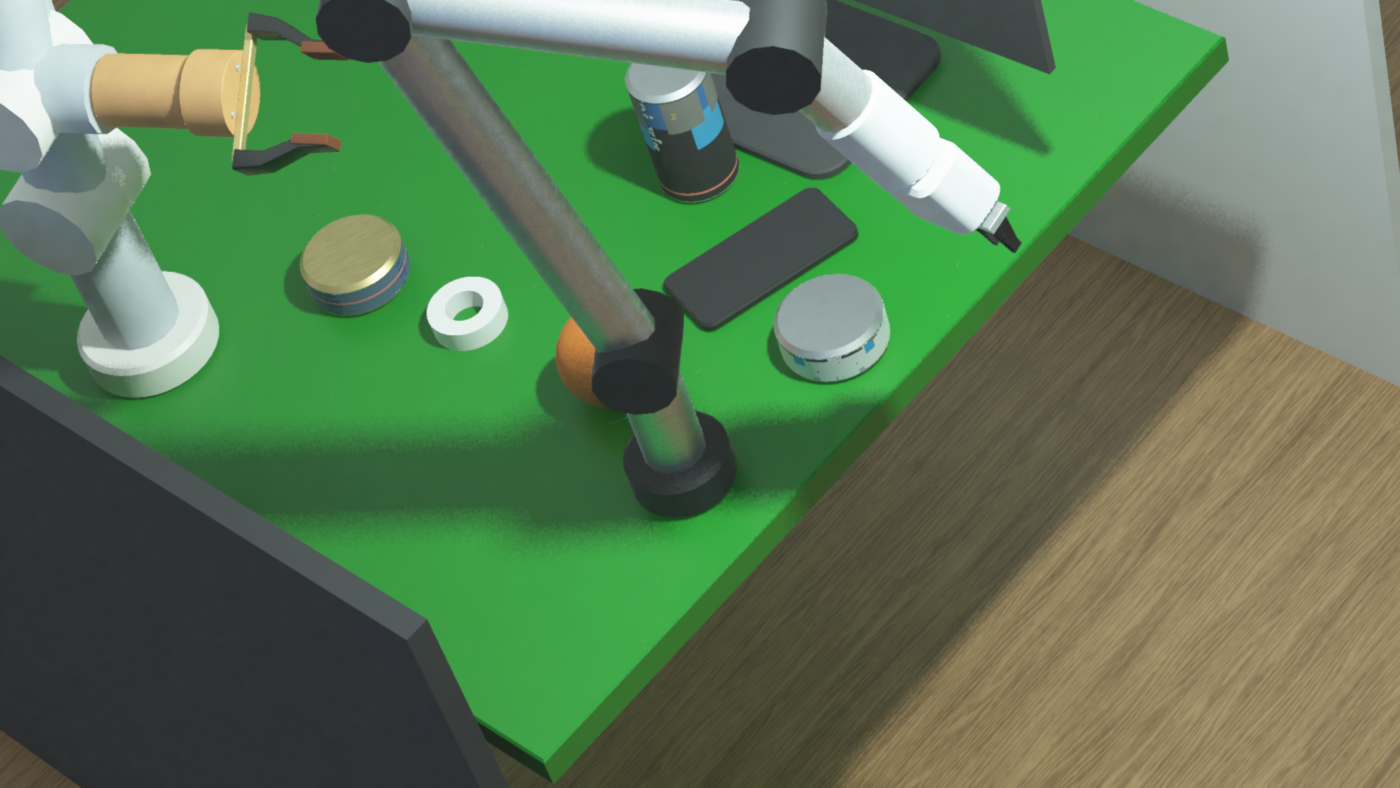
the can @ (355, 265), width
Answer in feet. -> Approximately 0.3 feet.
